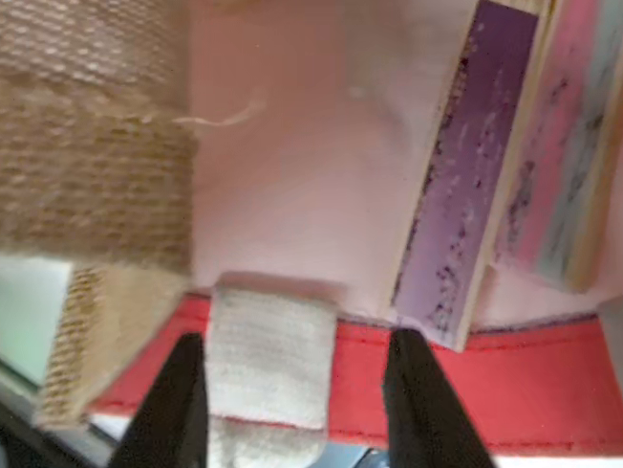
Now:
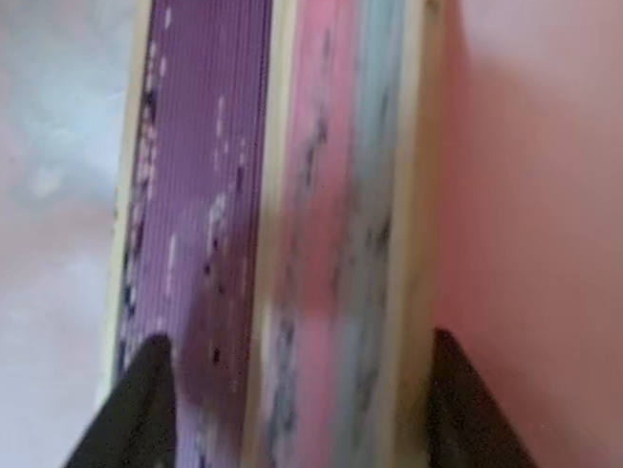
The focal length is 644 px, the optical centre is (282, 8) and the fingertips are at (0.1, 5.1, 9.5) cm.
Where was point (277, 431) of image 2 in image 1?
[517, 206]
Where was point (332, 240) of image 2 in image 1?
[563, 127]
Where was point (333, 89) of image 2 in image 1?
[573, 66]
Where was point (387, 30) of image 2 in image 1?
[610, 44]
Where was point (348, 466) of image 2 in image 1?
[564, 212]
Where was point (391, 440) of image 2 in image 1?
[592, 199]
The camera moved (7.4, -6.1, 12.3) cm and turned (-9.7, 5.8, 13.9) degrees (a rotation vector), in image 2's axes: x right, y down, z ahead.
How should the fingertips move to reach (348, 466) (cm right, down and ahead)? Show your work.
In image 1: (564, 212)
Lens distortion: small
Corrected for the turn = (564, 212) rotated by (9.7, -5.8, -13.9) degrees = (508, 32)
Shift in y = 32 - 466 = -434 px
Pixels from centre = 32 - 8 = 24 px
Depth = (focal length * move down - pixels from centre * move ahead) / shift = (644 * (-6.1) - 24 * 12.3) / (-434) = (-3928.4 - 295.2) / (-434) = -4223.6 / (-434) = 9.7 cm
Right of the camera ≈ 1.0 cm
Down from the camera ≈ 6.5 cm
From the fingertips = (right, down, depth) - fingertips = (1.0, 6.5, 9.7) - (0.1, 5.1, 9.5) = (0.9, 1.4, 0.2) cm
Between the fingers? maybe
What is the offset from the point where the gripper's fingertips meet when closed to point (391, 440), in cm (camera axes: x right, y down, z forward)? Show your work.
In image 1: (592, 199)
Lens distortion: small
Corrected for the turn = (592, 199) rotated by (9.7, -5.8, -13.9) degrees = (530, 14)
Shift in y = 14 - 440 = -426 px
Pixels from centre = 14 - 8 = 6 px
Depth = (focal length * move down - pixels from centre * move ahead) / shift = (644 * (-6.1) - 6 * 12.3) / (-426) = (-3928.4 - 73.8) / (-426) = -4002.2 / (-426) = 9.4 cm
Right of the camera ≈ 1.6 cm
Down from the camera ≈ 5.9 cm
From the fingertips = (right, down, depth) - fingertips = (1.6, 5.9, 9.4) - (0.1, 5.1, 9.5) = (1.5, 0.8, -0.1) cm
Between the fingers? yes
